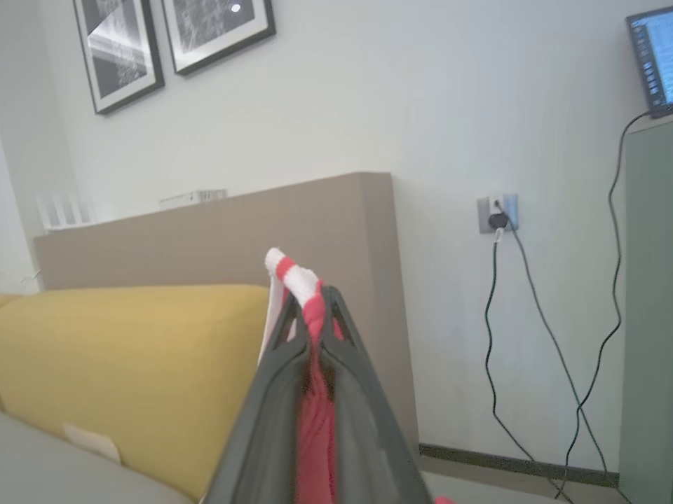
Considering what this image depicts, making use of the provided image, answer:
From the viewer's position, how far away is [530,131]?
2.691 feet

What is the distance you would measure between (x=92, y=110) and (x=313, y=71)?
1.116 meters

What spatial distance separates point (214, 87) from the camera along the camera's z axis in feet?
3.810

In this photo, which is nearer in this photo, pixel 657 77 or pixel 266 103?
pixel 657 77

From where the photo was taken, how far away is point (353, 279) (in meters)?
0.797

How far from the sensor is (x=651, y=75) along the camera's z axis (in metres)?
0.666

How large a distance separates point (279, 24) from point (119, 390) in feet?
3.556

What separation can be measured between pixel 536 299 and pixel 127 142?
62.31 inches

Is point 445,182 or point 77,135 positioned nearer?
point 445,182

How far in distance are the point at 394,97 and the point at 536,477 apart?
1116mm

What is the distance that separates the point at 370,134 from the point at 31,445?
1.212m

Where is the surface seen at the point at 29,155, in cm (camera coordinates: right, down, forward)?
(-136.6, -43.7, 140.2)

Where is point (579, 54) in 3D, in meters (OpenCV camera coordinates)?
(0.518, -0.423, 0.759)

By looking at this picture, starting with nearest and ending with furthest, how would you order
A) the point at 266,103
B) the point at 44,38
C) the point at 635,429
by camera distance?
the point at 635,429
the point at 266,103
the point at 44,38

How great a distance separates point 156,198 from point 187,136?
1.013 feet

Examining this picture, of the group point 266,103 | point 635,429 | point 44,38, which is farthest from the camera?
point 44,38

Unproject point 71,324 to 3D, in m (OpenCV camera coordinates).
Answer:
(-0.683, 0.186, 0.814)

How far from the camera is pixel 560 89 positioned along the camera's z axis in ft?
2.571

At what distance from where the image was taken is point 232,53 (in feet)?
3.625

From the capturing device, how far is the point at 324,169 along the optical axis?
1048 mm

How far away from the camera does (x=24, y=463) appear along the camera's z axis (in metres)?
0.684

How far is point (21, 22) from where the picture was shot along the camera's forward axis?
1398mm

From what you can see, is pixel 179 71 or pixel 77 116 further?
pixel 77 116
